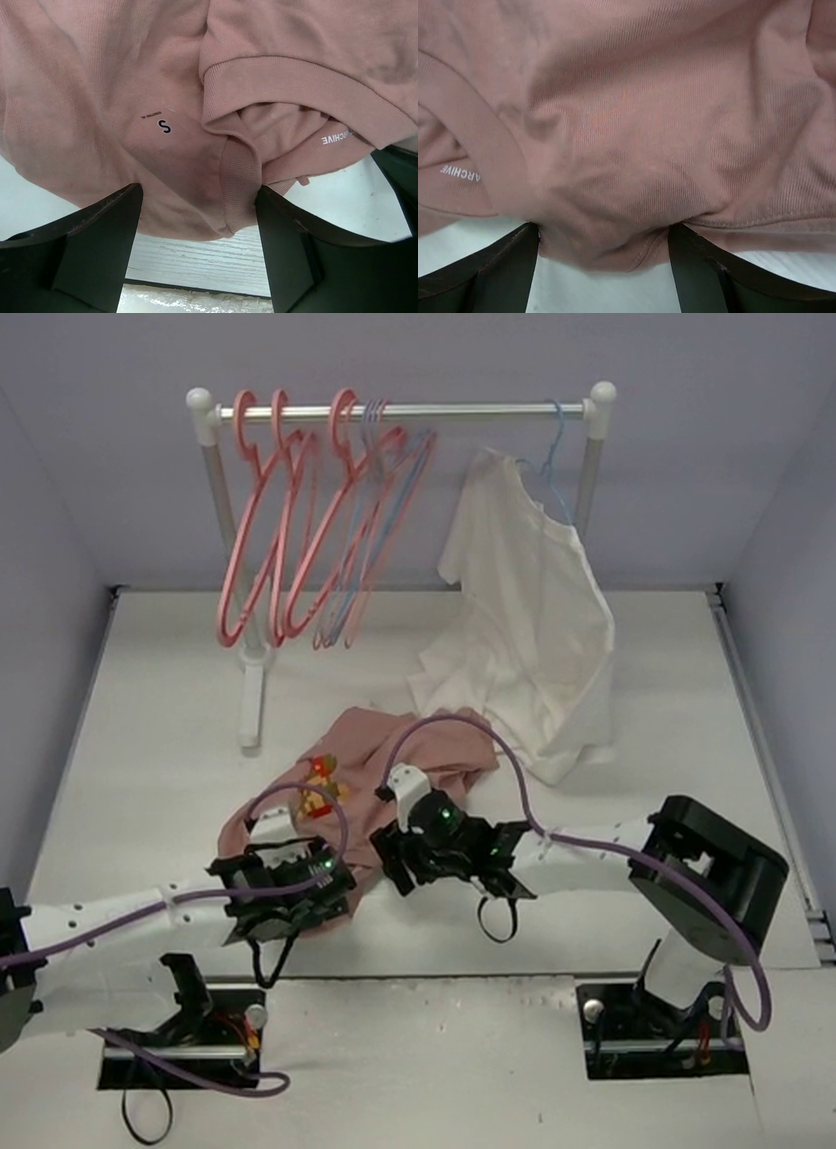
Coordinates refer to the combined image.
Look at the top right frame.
Input: Check whether the end effector's approach axis comes within 2 cm of the shirt @ 628,156. (Y/N)
Output: N
Input: Depth estimate for the shirt @ 628,156, please. [centimetres] Roughly is fine. Leave out the unit.
Output: 12
